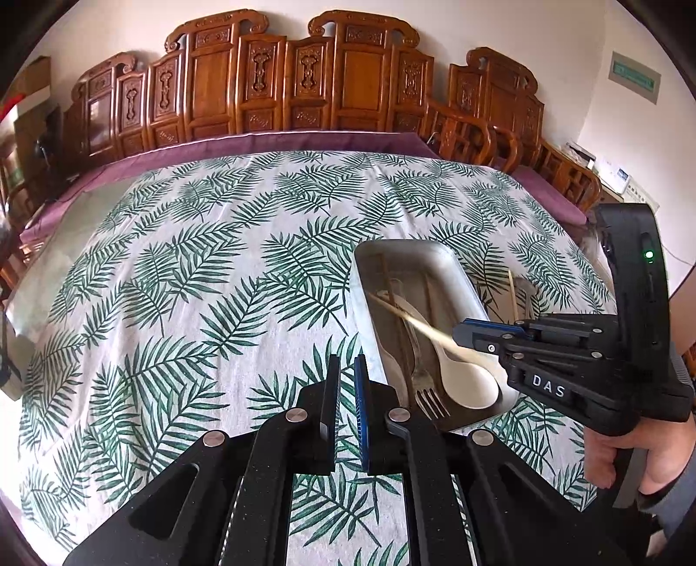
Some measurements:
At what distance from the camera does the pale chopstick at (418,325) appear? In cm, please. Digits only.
27.2
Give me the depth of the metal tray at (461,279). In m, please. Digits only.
0.278
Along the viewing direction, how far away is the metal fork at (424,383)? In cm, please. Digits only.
24.3
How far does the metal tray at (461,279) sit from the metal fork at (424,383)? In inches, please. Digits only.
4.8
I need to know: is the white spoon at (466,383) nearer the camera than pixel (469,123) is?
yes
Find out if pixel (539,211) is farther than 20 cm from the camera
yes
